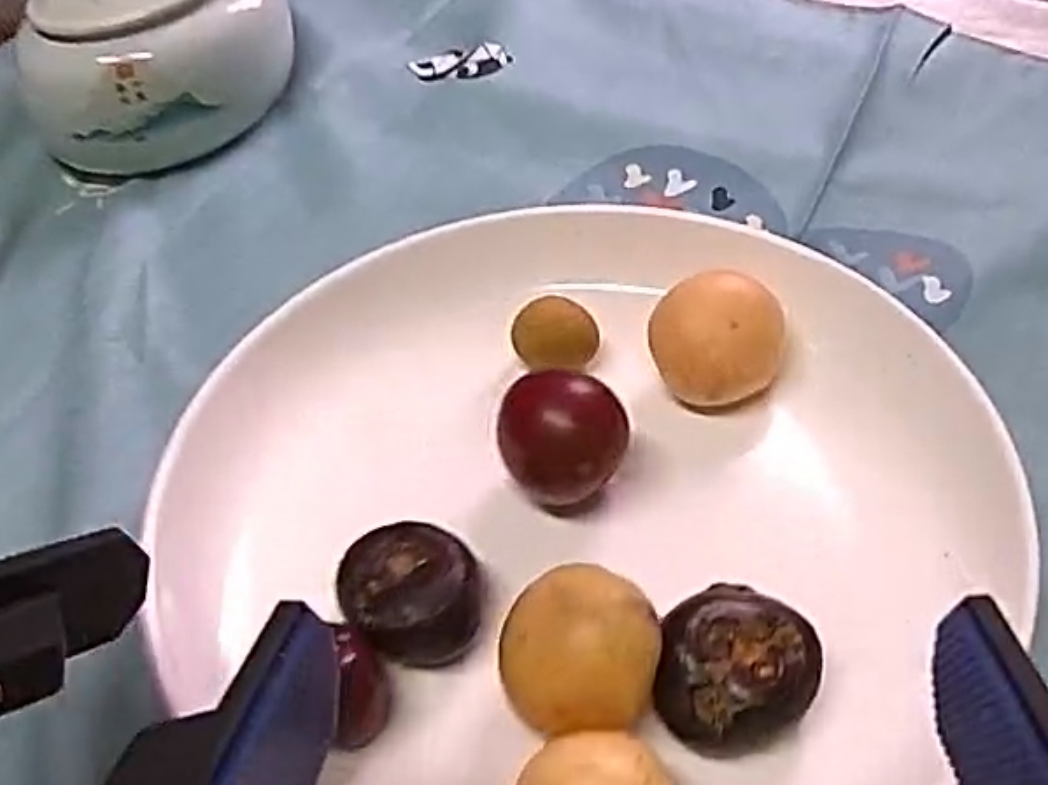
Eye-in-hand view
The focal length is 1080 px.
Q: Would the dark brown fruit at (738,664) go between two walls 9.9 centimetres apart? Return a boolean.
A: True
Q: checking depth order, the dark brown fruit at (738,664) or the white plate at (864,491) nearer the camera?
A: The dark brown fruit.
